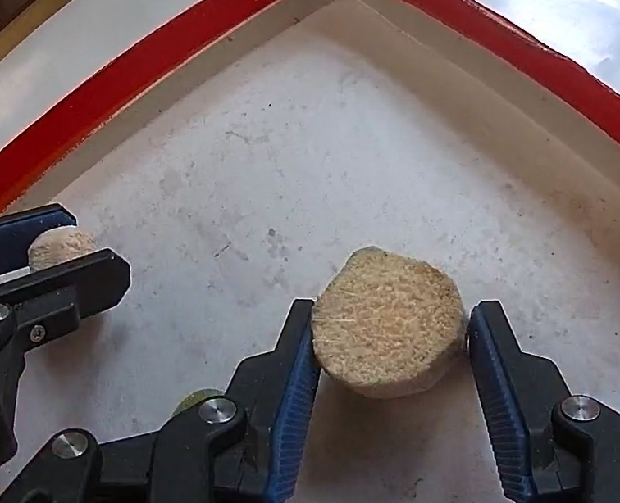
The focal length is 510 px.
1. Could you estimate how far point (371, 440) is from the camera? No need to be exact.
12 cm
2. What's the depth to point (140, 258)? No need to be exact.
17 cm
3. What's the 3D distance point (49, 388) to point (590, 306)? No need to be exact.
17 cm
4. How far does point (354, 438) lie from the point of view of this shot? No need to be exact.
13 cm
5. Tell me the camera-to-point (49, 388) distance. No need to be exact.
16 cm
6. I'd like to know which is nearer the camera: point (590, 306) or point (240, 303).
point (590, 306)
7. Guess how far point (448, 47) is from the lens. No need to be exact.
16 cm
